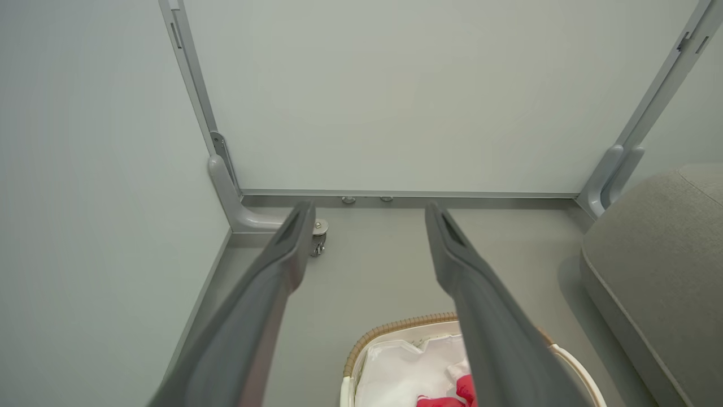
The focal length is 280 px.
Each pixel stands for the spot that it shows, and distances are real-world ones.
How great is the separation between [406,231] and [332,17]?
1.617 ft

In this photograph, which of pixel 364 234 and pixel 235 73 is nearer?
pixel 235 73

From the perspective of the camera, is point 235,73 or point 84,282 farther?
point 235,73

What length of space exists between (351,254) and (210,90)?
1.474 ft

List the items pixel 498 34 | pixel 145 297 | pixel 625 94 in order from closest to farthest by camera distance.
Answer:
pixel 145 297, pixel 498 34, pixel 625 94

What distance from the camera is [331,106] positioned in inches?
22.17

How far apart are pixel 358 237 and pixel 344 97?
1.085 ft

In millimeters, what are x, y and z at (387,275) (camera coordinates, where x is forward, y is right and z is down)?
(608, 56, 175)

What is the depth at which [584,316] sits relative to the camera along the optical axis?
1.806ft

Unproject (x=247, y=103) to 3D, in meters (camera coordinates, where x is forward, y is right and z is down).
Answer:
(0.549, -0.229, -0.184)

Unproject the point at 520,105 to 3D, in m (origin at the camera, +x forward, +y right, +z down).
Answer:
(0.583, 0.338, -0.193)

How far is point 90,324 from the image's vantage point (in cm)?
25.5

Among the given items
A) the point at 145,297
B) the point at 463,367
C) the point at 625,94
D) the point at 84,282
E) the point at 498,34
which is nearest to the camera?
the point at 84,282

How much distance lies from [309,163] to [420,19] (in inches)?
14.30

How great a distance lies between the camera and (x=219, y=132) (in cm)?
58.2

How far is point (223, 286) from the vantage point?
1.860 feet

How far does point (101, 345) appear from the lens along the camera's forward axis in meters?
0.267

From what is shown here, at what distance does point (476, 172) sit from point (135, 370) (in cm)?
72.0

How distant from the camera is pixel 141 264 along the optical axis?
32.7cm

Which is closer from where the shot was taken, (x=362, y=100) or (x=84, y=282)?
(x=84, y=282)

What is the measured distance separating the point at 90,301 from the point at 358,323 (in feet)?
1.308

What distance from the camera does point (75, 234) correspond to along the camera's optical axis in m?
0.242

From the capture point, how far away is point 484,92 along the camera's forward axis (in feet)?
1.846
